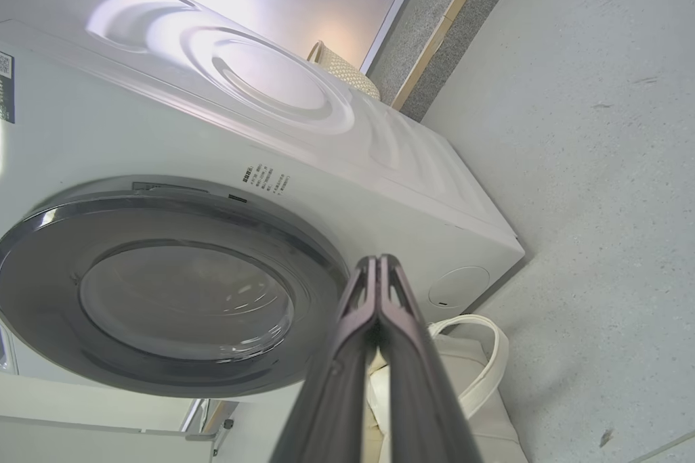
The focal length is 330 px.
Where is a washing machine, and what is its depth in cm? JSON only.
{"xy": [183, 177], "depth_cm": 38.3}
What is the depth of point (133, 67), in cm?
33.1
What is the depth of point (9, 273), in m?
0.384
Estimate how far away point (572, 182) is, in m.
0.576
